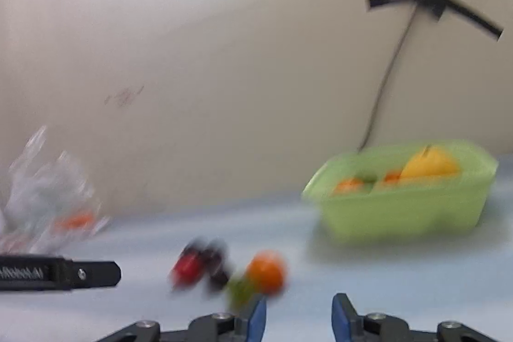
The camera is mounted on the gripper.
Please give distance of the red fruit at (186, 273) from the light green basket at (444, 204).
Approximately 23.0 centimetres.

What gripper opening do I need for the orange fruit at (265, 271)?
Just about 3.1 centimetres.

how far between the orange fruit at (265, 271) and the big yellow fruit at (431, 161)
Somewhere around 18.6 centimetres.

